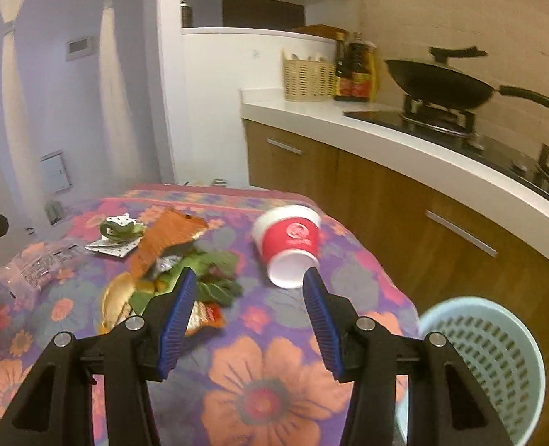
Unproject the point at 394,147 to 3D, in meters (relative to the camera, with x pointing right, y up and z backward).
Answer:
(0.204, 0.123, -0.381)

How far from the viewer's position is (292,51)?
2.454 feet

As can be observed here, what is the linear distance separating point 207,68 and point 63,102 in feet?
5.35

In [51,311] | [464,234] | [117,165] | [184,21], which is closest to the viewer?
[51,311]

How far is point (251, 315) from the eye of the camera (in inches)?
9.29

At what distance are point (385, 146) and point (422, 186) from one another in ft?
0.30

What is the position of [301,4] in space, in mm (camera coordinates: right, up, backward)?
(172, 1123, -961)

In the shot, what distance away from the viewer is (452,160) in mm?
313

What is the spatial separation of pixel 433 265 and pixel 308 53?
0.81 m

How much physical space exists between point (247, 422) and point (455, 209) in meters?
0.39

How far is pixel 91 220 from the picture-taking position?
0.38 m

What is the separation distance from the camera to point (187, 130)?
689mm

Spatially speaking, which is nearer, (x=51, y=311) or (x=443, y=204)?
(x=51, y=311)

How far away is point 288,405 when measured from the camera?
15.9cm

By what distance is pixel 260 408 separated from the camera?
0.16 meters

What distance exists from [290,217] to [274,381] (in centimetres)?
16.9

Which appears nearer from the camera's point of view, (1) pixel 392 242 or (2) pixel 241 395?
(2) pixel 241 395

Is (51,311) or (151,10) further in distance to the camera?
(151,10)

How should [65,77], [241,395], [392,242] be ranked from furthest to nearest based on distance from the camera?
[65,77]
[392,242]
[241,395]

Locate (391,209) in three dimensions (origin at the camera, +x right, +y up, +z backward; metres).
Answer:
(0.221, 0.023, -0.446)

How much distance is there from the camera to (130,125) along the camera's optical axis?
0.85 metres

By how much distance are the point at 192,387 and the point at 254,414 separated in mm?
56

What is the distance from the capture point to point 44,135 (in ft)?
4.26
